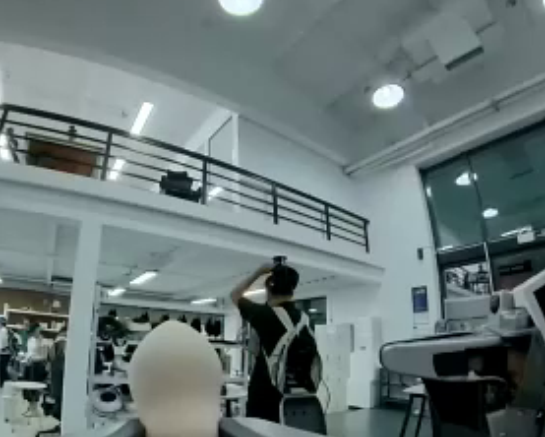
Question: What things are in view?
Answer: Person, backpack, balcony railing, shelves, lights, chairs, rounded beige object

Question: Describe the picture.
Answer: A person wearing a backpack stands with a raised arm in a large white room with an upper balcony, shelves and ceiling lights, behind a rounded beige object in the foreground.

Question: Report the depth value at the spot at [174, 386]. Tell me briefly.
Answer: Close to 0.08 meters.

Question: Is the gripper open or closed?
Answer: I can't tell, because no gripper jaws are clearly visible in the photo.

